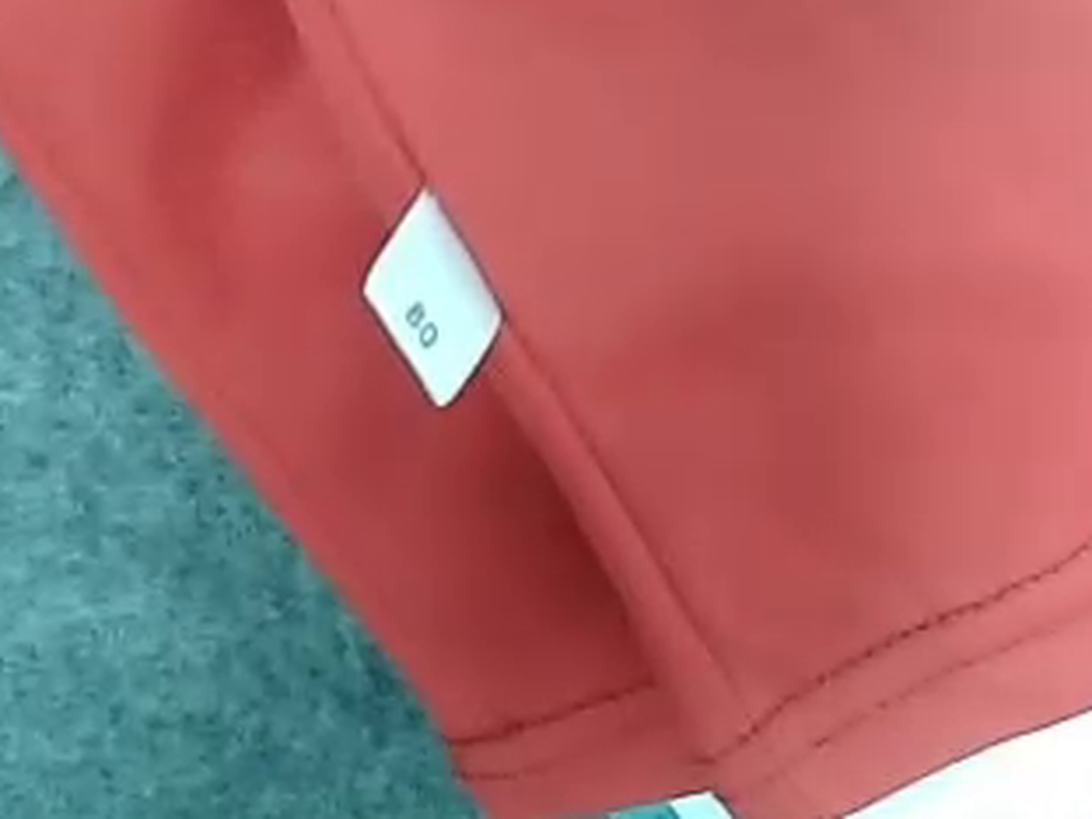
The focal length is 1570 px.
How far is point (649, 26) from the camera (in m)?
0.15
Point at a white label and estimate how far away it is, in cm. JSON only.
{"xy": [428, 295], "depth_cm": 15.0}
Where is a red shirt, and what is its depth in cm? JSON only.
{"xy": [1027, 218], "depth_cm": 15.9}
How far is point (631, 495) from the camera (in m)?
0.16
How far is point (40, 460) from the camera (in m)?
0.23
